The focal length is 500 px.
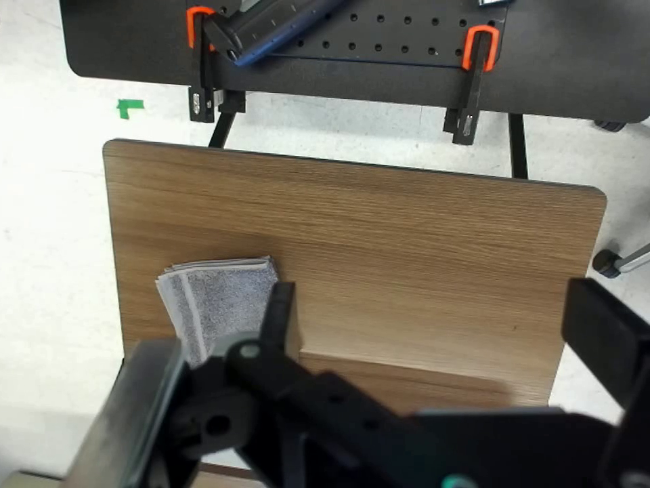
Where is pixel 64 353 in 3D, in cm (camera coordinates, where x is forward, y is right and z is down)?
(178.6, -90.7, 38.3)

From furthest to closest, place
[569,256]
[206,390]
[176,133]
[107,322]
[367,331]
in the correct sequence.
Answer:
1. [107,322]
2. [176,133]
3. [367,331]
4. [569,256]
5. [206,390]

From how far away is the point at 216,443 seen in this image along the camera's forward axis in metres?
0.114

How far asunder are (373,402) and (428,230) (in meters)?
0.535

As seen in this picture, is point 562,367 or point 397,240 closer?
point 397,240

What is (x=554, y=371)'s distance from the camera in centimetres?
64.3

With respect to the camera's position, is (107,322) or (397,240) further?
(107,322)

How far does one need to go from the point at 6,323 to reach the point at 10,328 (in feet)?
0.068

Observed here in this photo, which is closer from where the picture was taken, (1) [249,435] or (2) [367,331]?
(1) [249,435]

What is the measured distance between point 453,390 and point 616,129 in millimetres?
843

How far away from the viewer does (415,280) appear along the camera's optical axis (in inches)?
25.05

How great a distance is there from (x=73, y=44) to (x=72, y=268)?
1.173 m

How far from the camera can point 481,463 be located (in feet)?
0.247

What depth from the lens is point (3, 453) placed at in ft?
6.749

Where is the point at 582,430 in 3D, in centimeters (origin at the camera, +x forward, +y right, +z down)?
(8.8, 4.7, 3.4)

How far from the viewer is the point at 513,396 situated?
2.194ft

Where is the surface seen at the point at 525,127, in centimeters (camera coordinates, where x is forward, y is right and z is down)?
(120.6, 49.7, -28.9)

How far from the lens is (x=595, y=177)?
47.83 inches

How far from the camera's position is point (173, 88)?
1.339 metres

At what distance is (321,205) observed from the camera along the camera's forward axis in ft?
2.044

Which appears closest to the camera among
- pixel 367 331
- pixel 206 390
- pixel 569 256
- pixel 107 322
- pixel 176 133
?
pixel 206 390

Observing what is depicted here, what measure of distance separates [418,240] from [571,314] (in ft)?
1.521

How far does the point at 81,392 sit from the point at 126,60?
158.5 centimetres
